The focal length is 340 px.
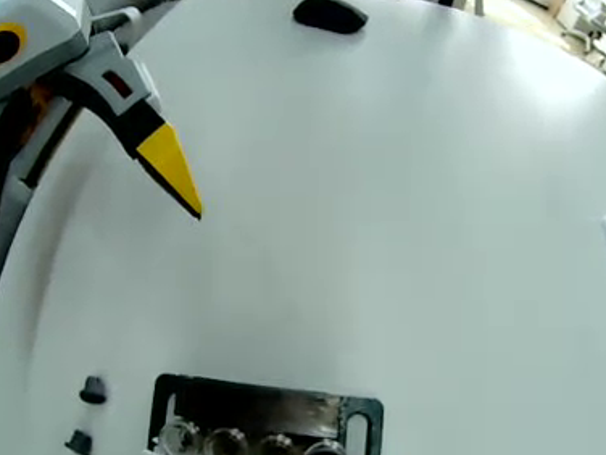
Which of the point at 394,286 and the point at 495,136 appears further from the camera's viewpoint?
the point at 495,136

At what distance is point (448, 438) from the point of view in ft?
0.544

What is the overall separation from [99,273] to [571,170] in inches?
18.15

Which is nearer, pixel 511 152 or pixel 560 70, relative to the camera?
pixel 511 152

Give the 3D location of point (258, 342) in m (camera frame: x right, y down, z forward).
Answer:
(-0.027, 0.069, 0.198)

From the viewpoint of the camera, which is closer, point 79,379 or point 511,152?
point 79,379

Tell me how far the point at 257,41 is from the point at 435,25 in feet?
0.894

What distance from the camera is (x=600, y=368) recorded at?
18.3 cm

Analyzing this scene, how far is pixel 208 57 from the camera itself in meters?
0.363

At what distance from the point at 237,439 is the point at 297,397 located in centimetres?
3.4

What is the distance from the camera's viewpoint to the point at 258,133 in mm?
289

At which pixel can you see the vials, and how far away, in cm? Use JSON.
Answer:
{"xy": [216, 444], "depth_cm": 12.4}

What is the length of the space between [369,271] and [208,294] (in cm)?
10.7

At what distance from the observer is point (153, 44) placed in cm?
39.6

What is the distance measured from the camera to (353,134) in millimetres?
289

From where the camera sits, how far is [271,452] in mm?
123

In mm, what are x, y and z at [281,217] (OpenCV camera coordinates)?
(-15, -8, 244)

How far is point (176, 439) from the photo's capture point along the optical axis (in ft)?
0.413
